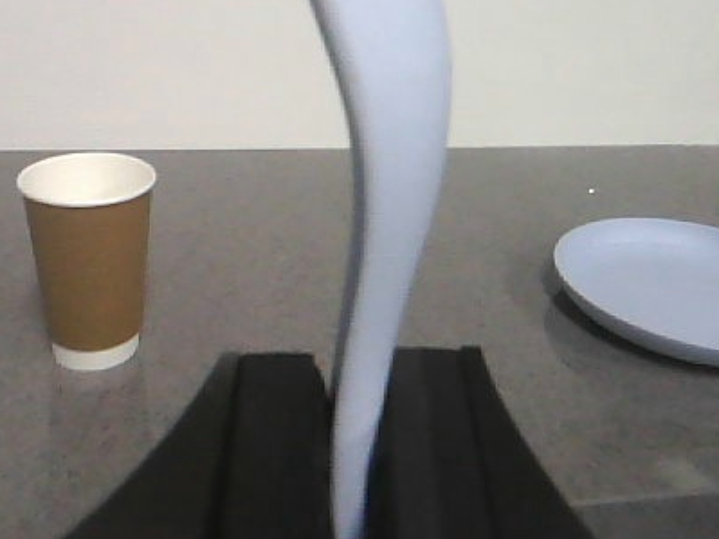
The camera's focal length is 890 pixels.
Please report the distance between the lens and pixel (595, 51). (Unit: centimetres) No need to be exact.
104 centimetres
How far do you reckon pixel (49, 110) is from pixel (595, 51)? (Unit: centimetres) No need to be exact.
63 centimetres
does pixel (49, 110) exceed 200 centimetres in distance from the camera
no
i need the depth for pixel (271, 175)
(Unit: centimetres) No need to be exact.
95 centimetres
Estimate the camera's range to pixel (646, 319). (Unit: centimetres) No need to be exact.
70 centimetres
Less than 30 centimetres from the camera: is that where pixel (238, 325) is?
no
